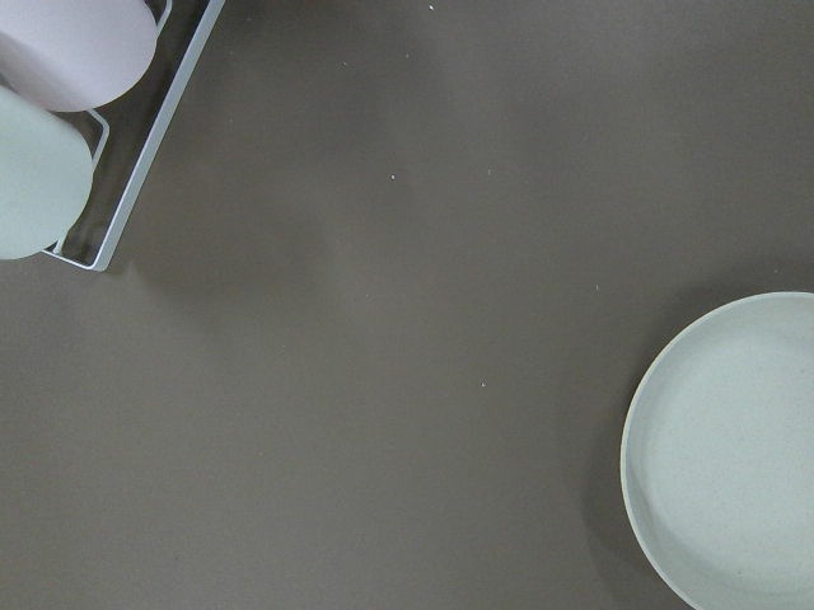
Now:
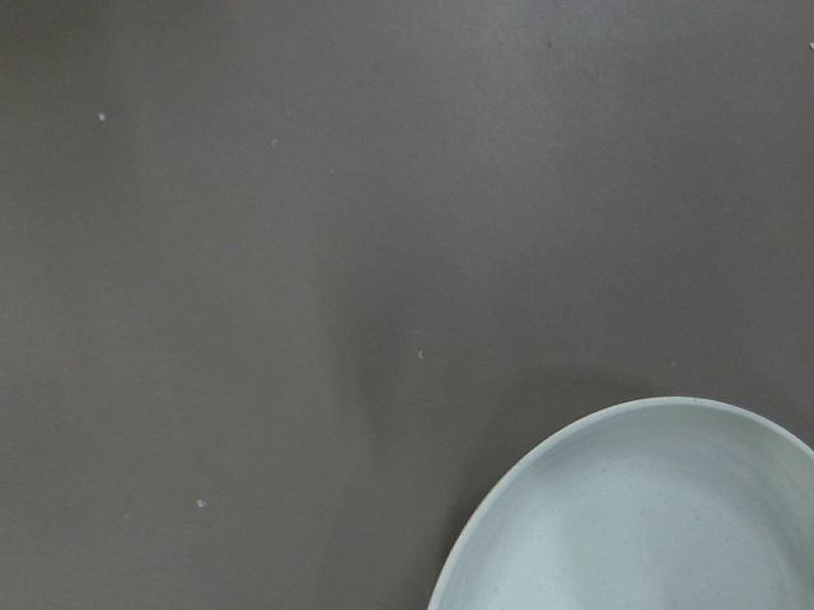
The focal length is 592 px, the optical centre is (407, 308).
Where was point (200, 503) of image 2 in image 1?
[483, 384]
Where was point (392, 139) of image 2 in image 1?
[562, 153]
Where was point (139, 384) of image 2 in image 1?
[440, 322]
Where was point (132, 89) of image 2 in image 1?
[408, 156]
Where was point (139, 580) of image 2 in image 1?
[458, 426]
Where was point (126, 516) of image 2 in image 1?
[446, 393]
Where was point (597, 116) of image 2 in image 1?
[701, 107]
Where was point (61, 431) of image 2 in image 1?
[406, 352]
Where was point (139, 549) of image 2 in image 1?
[455, 410]
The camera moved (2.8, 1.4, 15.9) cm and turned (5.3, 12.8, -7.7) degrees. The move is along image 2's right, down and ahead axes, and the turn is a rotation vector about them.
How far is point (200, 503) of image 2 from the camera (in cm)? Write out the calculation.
Same point in image 1: (483, 384)
Lens distortion: small
Corrected for the turn = (483, 384) rotated by (-5.3, -12.8, 7.7) degrees = (336, 441)
Shift in x = 336 - 200 = 136 px
Pixels from centre = 336 - 407 = -71 px
Depth = (focal length * move right - pixels from centre * move ahead) / shift = (592 * 2.8 - (-71) * 15.9) / 136 = (1657.6 - (-1128.9)) / 136 = 2786.5 / 136 = 20.5 cm
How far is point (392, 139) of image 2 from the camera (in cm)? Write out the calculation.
Same point in image 1: (562, 153)
Lens distortion: small
Corrected for the turn = (562, 153) rotated by (-5.3, -12.8, 7.7) degrees = (440, 227)
Shift in y = 227 - 139 = 88 px
Pixels from centre = 227 - 308 = -81 px
Depth = (focal length * move down - pixels from centre * move ahead) / shift = (592 * 1.4 - (-81) * 15.9) / 88 = (828.8 - (-1287.9)) / 88 = 2116.7 / 88 = 24.1 cm
